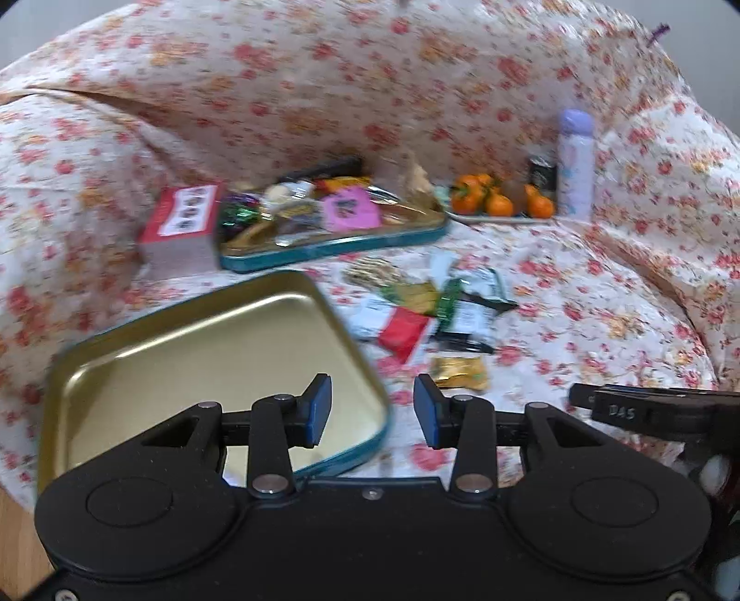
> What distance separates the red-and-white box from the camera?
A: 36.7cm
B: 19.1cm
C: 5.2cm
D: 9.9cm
A
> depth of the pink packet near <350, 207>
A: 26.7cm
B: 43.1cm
B
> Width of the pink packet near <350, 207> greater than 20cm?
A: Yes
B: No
B
